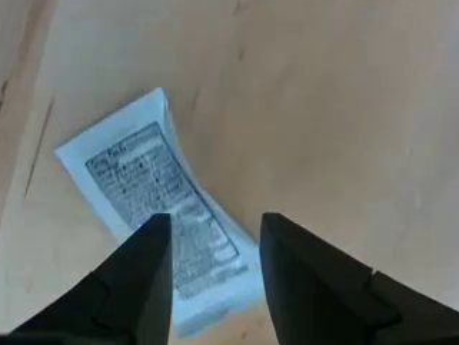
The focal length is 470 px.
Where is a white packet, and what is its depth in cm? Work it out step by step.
Pixel: (122, 159)
Endpoints: (106, 117), (226, 314)
Span in pixels = √((226 − 106)² + (314 − 117)²) = 231 px
True span ≈ 6.4 cm
Distance = focal length × true span ÷ span in pixels = 470 × 6.4 ÷ 231 = 13.0 cm
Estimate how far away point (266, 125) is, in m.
0.119
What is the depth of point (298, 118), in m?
0.118
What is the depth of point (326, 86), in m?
0.116
